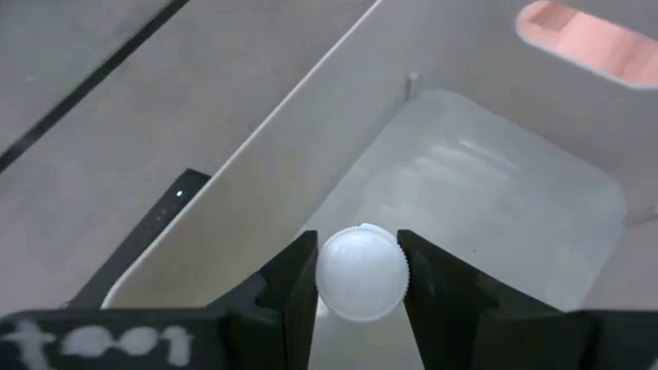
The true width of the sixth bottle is one inch.
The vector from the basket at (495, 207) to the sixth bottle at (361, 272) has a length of four inches.
